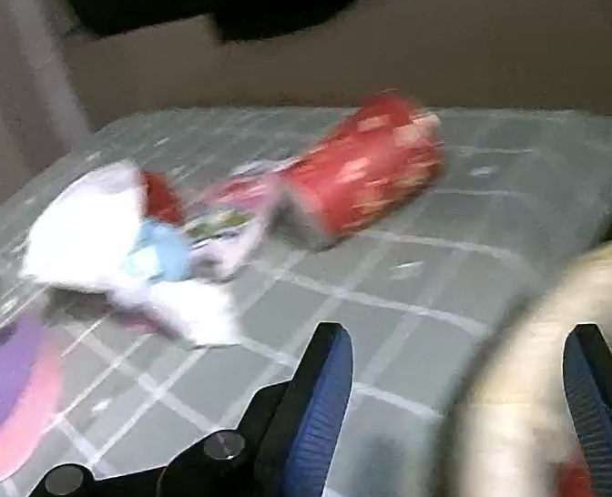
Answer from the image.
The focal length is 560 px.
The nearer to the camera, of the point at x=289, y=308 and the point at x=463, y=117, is the point at x=289, y=308.
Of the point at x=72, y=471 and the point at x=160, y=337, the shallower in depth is the point at x=72, y=471.
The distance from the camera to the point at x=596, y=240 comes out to 31 centimeters.
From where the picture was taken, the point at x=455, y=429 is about 21 centimeters away.
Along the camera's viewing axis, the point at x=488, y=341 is 24 centimeters out.
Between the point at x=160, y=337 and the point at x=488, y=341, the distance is 18 centimeters.
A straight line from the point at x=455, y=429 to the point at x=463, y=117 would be 27 centimeters long.
